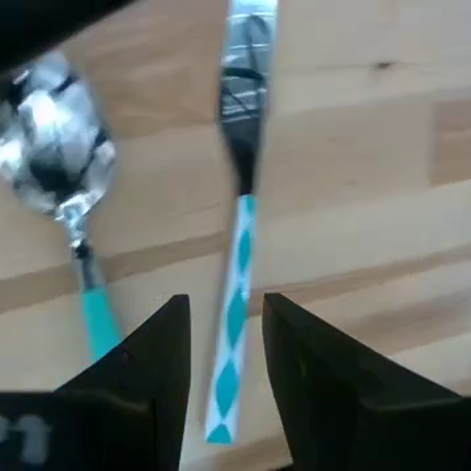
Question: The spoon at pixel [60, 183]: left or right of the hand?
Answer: Left, judging by the image.

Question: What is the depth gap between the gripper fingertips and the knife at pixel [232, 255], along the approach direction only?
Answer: 7.4 centimetres in the pointing direction.

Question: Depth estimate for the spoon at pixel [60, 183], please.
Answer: Its depth is about 15.4 centimetres.

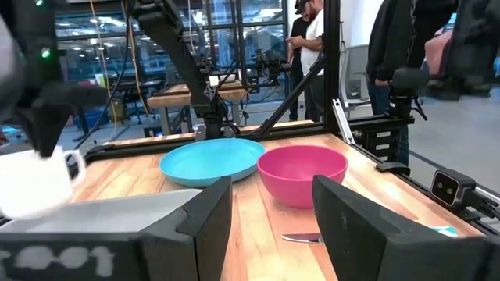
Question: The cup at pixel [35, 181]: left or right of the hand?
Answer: Left, judging by the image.

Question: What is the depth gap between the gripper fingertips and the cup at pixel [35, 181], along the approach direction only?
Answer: 21.3 centimetres in the pointing direction.

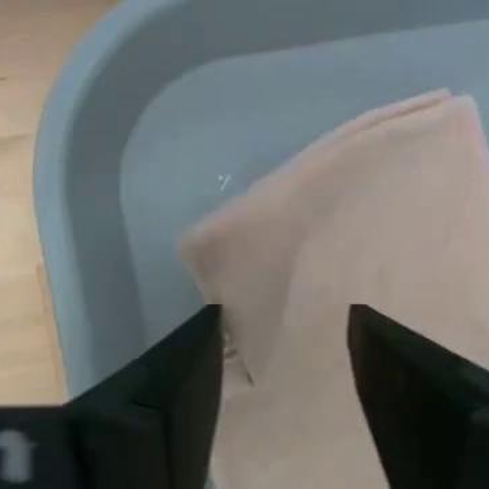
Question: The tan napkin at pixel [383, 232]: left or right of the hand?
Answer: Right, judging by the image.

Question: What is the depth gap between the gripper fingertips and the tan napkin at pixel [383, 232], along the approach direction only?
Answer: 4.6 centimetres in the pointing direction.

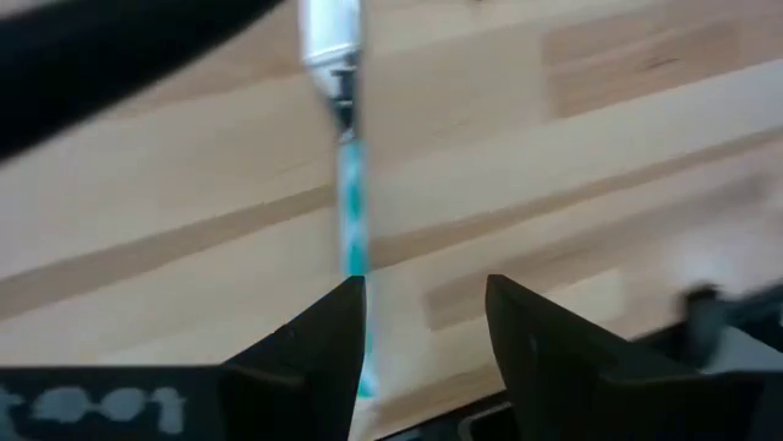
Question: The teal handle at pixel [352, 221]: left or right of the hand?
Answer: Left, judging by the image.

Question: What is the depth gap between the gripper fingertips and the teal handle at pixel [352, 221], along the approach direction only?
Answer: 6.3 centimetres in the pointing direction.

